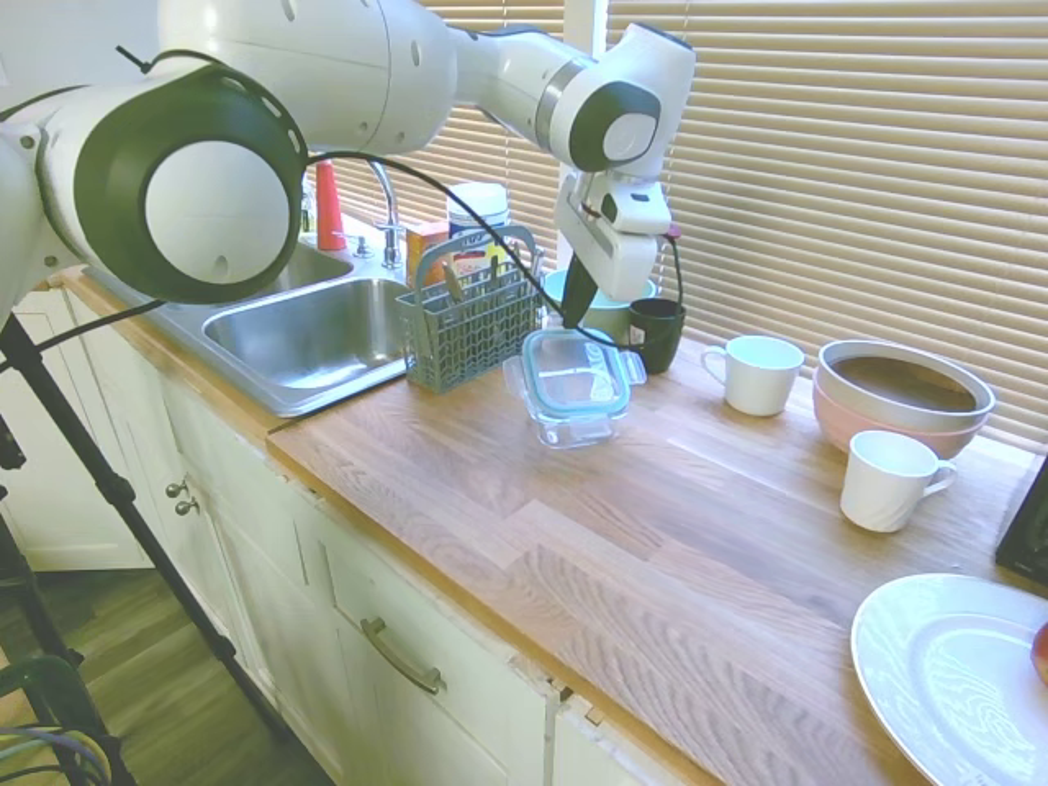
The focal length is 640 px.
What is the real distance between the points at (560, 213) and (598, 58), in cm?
24.8
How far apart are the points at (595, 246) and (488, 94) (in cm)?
20.0
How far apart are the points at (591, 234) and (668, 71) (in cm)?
19.0
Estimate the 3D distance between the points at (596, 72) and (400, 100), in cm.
23.6
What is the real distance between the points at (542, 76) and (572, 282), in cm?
27.0
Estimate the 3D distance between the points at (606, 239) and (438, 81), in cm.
32.6
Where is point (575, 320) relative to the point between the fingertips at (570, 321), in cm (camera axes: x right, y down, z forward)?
0.5, -0.1, -1.2
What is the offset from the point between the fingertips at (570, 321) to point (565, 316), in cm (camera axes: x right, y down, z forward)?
-0.7, -0.5, -1.0
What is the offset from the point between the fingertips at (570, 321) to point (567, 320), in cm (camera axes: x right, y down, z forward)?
-0.5, 0.0, -1.5
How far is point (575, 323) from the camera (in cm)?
82.3
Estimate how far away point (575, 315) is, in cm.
81.0
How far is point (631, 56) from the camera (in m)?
0.578
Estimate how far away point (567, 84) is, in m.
0.564
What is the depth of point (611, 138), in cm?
57.3
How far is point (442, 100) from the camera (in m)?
0.425
